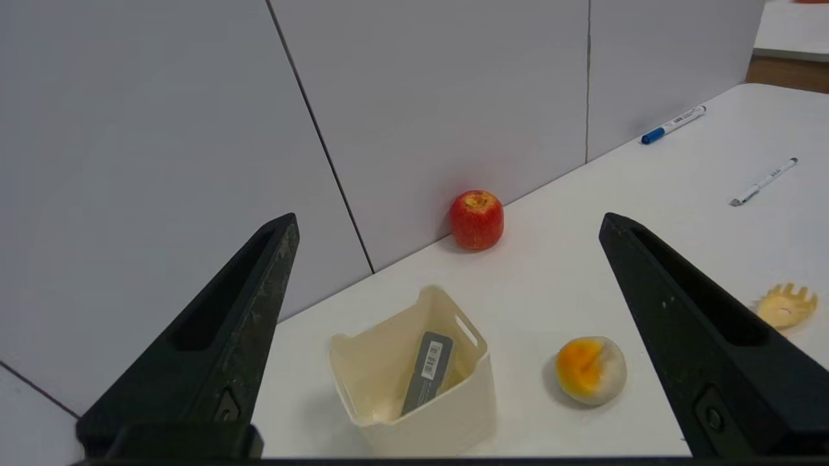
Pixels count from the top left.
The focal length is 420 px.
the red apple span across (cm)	7.3
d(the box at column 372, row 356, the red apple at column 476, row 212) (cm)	25.1
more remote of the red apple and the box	red apple
